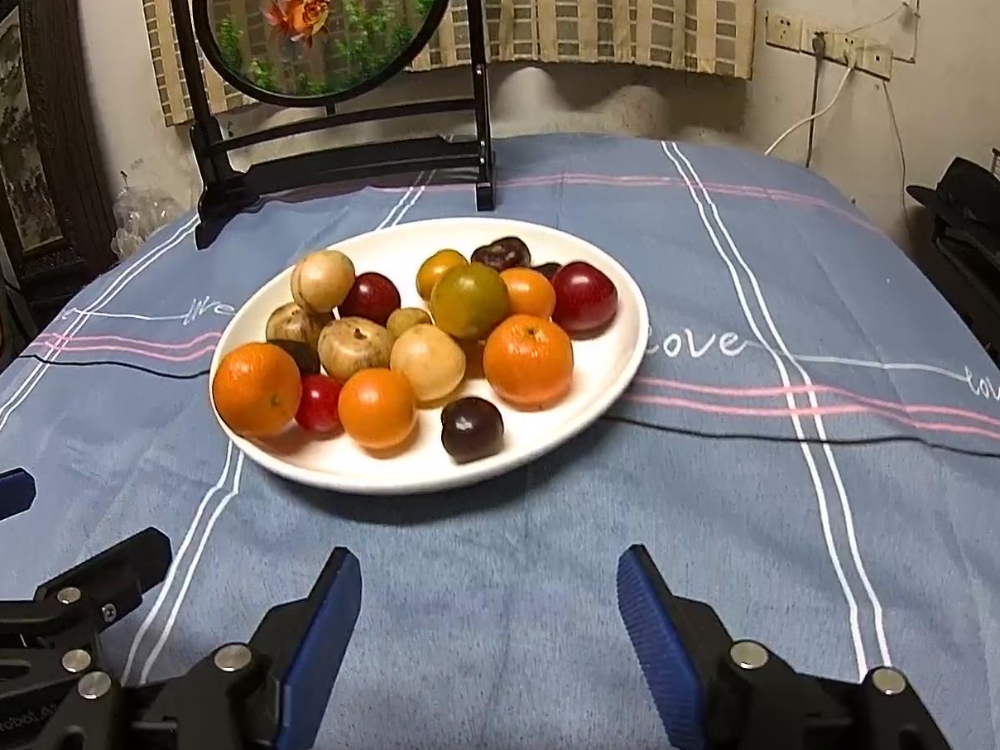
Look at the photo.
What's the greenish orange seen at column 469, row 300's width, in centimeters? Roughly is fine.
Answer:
roughly 4cm
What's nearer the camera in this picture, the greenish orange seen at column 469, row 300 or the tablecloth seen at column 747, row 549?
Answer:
The tablecloth is closer.
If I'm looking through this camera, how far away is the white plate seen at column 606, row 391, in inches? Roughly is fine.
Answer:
The white plate seen at column 606, row 391 sits about 9in away.
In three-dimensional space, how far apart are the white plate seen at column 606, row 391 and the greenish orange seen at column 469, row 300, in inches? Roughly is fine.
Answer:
roughly 3in
